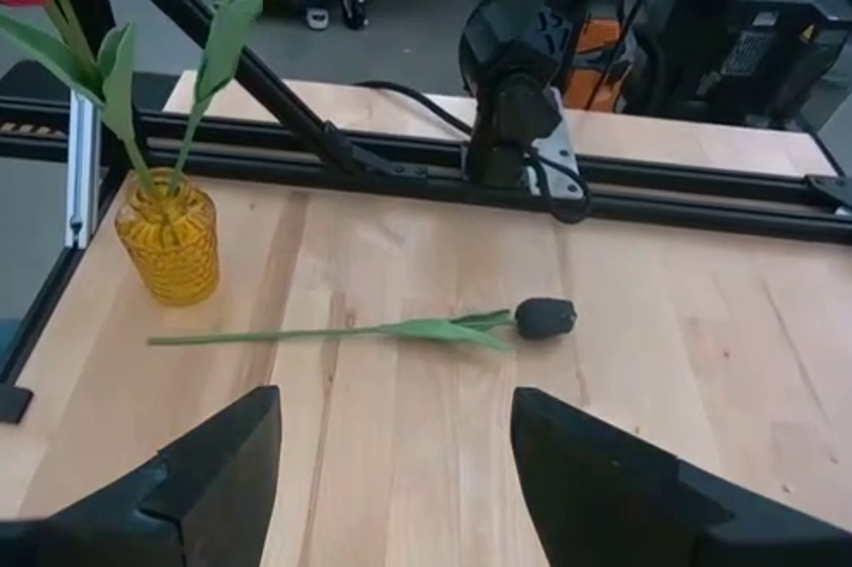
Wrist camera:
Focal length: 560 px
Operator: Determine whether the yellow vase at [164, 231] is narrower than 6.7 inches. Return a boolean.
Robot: true
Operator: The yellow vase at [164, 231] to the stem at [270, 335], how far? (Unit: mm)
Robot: 112
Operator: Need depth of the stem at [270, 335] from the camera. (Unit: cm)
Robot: 43.9
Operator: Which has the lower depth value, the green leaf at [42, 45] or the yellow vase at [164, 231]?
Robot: green leaf
